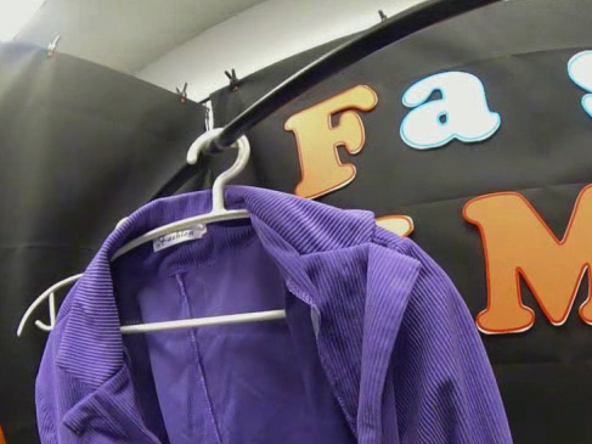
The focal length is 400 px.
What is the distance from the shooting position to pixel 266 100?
30.9cm

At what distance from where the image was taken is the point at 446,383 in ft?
0.897

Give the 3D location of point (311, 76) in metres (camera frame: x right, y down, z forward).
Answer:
(0.007, -0.125, 0.276)

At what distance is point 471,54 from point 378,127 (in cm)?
34.4

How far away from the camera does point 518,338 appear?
0.651 meters

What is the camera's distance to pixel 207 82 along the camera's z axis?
1.493 m

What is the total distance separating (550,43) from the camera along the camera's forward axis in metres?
0.757

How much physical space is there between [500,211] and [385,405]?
2.005ft

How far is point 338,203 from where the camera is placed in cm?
96.0

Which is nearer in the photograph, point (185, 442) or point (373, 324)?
point (373, 324)

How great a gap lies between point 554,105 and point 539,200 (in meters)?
0.280

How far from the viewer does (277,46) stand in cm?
157.6

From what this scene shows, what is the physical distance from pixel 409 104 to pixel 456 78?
0.146 meters

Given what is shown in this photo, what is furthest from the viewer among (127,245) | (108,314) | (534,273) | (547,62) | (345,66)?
(547,62)

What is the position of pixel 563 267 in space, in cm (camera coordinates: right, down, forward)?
(51.6, 7.6, 62.7)

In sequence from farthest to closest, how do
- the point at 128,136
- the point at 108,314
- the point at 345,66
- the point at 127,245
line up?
the point at 128,136 > the point at 127,245 > the point at 108,314 > the point at 345,66

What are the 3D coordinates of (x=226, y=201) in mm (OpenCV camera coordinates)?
(-66, -24, 368)

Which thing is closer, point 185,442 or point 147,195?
point 185,442

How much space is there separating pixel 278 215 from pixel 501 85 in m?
0.785

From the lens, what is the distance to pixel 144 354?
35.3 centimetres

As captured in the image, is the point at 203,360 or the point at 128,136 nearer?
the point at 203,360

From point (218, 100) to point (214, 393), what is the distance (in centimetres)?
127.9

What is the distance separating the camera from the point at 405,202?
85.7 centimetres
